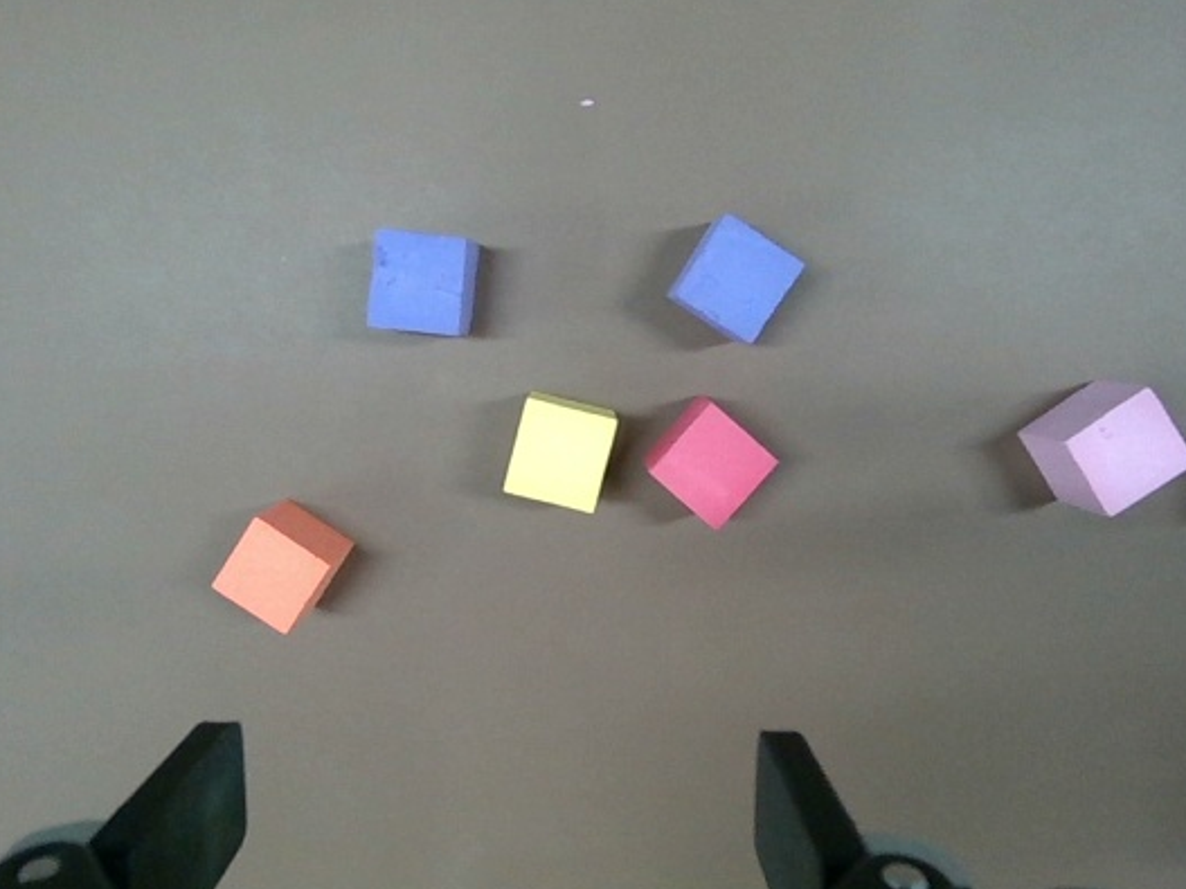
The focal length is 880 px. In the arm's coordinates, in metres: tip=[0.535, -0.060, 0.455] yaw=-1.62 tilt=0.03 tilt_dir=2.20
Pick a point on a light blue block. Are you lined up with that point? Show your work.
Light blue block: pixel (737, 277)
Where the gripper would land: (557, 474)
Gap right in the image ≈ 0.114 m
Gap up in the image ≈ 0.123 m
Image right, in the arm's axes = (cos(yaw), sin(yaw)) = (cos(-1.62), sin(-1.62)) = (-0.049, -0.999)
Image up, in the arm's axes = (-sin(yaw), cos(yaw)) = (0.999, -0.049)
Move = gap right · image right + gap up · image up = 0.114 · (-0.049, -0.999) + 0.123 · (0.999, -0.049) = (0.117, -0.120) m
Target = tip + move = (0.535, -0.060) + (0.117, -0.120) = (0.652, -0.180) m
Distance to move = √(0.117² + (-0.120)²) = 0.168 m
Lined up (within 0.02 m)? 0.168 ≥ 0.02, so no
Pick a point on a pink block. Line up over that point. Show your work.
Pink block: pixel (707, 460)
Where the gripper would land: (557, 474)
Gap right in the image ≈ 0.097 m
Gap up in the image ≈ 0.008 m
Image right, in the arm's axes = (cos(yaw), sin(yaw)) = (cos(-1.62), sin(-1.62)) = (-0.049, -0.999)
Image up, in the arm's axes = (-sin(yaw), cos(yaw)) = (0.999, -0.049)
Move = gap right · image right + gap up · image up = 0.097 · (-0.049, -0.999) + 0.008 · (0.999, -0.049) = (0.003, -0.097) m
Target = tip + move = (0.535, -0.060) + (0.003, -0.097) = (0.538, -0.157) m
Distance to move = √(0.003² + (-0.097)²) = 0.097 m
Lined up before moving (within 0.02 m)? 0.097 ≥ 0.02, so no
